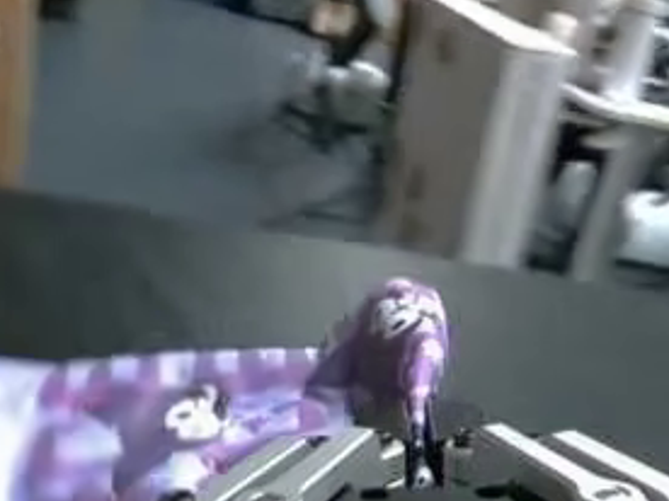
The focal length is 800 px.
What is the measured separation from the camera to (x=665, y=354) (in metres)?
0.560

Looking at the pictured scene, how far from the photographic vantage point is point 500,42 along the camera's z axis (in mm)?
1310

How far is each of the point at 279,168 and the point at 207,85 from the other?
3.645ft

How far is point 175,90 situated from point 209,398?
3.614 m

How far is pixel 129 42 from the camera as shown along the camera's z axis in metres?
4.572

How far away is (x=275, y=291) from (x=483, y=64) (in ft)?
3.152

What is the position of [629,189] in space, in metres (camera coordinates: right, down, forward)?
(0.596, -0.123, 1.572)

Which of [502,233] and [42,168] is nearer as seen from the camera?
[502,233]

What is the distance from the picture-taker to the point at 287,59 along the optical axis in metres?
4.940

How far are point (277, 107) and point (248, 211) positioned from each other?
128.4cm

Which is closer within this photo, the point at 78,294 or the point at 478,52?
the point at 78,294

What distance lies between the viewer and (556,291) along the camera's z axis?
622 millimetres

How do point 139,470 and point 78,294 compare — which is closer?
point 139,470

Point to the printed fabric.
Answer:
[396,340]

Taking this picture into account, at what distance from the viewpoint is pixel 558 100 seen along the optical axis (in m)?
1.300

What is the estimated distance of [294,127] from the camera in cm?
367.1

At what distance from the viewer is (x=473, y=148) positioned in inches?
54.83

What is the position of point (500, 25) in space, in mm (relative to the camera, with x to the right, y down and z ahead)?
(308, -416, 1441)
